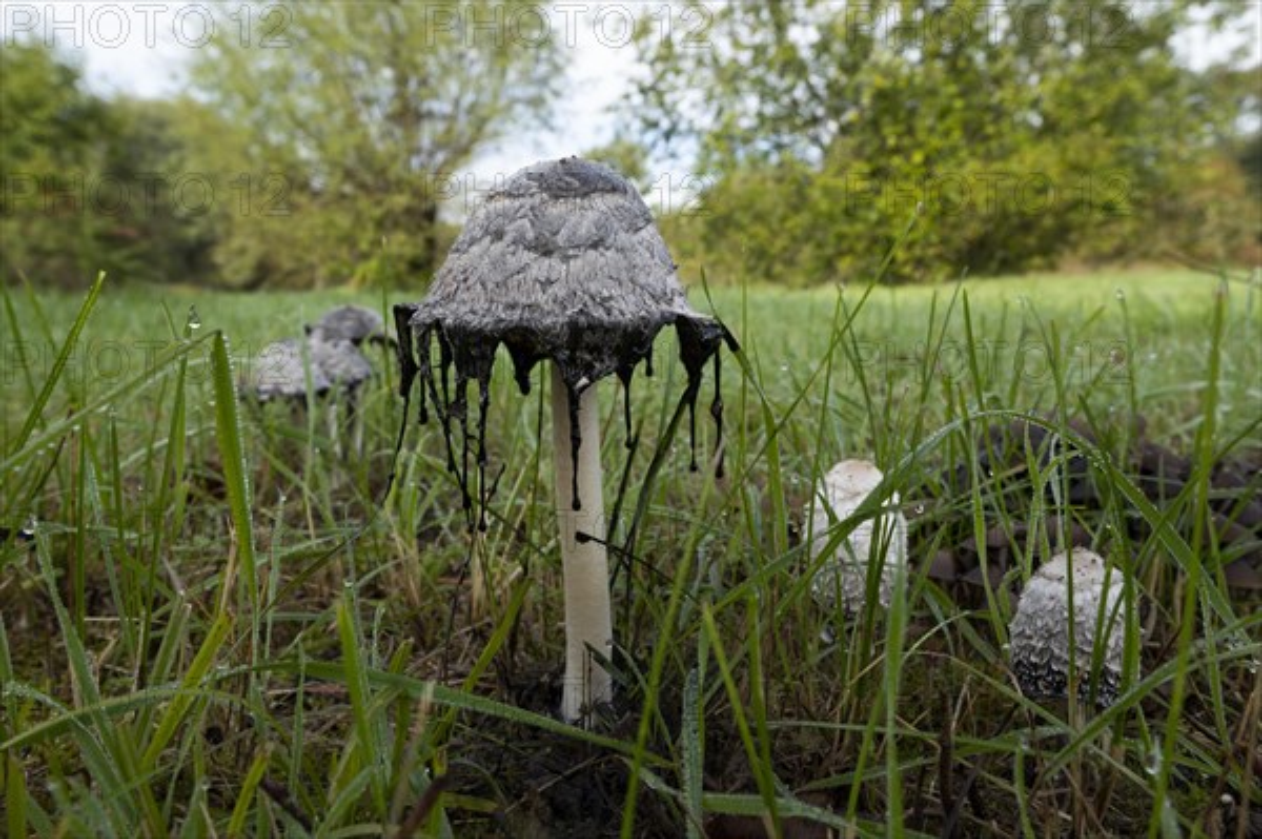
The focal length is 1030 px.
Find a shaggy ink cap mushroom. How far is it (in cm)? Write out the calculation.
Location: (577, 322)
Edge pixels: (543, 162), (577, 718)
Size in pixels = sqrt((577 - 543)^2 + (718 - 162)^2) = 557 px
Real size: about 15.7 cm
Distance = focal length * real size / size in pixels = 1030 * 15.7 / 557 = 29.0 cm
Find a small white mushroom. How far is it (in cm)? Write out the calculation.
Location: (1054, 623)
Edge pixels: (1056, 697), (1084, 549)
Size in pixels = sqrt((1084 - 1056)^2 + (697 - 549)^2) = 151 px
Real size: about 4.8 cm
Distance = focal length * real size / size in pixels = 1030 * 4.8 / 151 = 32.7 cm
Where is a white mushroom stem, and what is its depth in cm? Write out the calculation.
Location: (581, 554)
Edge pixels: (556, 369), (589, 705)
Size in pixels = sqrt((589 - 556)^2 + (705 - 369)^2) = 338 px
Real size: about 10.9 cm
Distance = focal length * real size / size in pixels = 1030 * 10.9 / 338 = 33.2 cm
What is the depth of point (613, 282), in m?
0.284
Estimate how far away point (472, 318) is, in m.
0.282
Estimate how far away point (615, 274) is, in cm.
28.6
